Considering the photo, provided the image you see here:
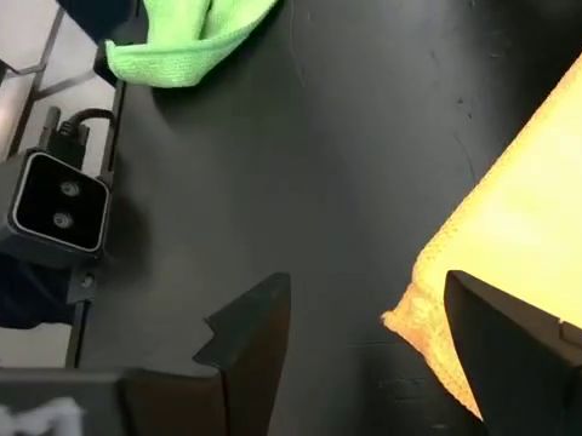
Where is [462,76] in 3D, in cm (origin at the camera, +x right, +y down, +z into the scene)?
(7.9, -6.5, 17.4)

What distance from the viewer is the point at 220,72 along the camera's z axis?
247 millimetres

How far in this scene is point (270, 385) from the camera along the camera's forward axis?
0.274 feet

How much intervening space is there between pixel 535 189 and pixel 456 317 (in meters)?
0.07

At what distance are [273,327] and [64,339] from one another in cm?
16.9

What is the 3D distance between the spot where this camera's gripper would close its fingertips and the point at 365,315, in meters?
0.05

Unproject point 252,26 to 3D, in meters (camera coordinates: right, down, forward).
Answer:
(-0.022, -0.115, 0.238)

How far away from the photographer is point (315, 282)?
0.16 metres

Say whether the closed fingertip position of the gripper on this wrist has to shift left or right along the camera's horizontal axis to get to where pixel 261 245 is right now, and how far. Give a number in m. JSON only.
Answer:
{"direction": "left", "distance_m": 0.035}

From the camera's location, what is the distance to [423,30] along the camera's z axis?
195 mm

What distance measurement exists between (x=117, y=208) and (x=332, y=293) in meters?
0.14

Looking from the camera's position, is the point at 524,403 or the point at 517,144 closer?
the point at 524,403

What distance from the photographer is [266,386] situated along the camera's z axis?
0.08 m

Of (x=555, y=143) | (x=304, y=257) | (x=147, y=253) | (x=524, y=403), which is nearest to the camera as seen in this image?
(x=524, y=403)

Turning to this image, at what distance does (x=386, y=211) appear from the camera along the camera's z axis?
0.16 meters

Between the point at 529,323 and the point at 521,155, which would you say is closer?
the point at 529,323

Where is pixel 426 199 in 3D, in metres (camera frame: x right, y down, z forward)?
(0.056, -0.008, 0.158)

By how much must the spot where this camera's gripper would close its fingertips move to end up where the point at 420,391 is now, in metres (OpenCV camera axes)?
(0.023, 0.041, 0.024)

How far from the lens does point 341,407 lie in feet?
0.46

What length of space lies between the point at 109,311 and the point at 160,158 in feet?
0.29

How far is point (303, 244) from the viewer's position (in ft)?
0.57

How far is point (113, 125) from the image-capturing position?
0.27m

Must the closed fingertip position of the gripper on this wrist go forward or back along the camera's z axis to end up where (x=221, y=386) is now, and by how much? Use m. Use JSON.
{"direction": "back", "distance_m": 0.050}

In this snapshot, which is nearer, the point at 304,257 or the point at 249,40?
the point at 304,257

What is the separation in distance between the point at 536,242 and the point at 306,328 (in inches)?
3.59

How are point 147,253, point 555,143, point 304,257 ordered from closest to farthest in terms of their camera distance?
1. point 555,143
2. point 304,257
3. point 147,253
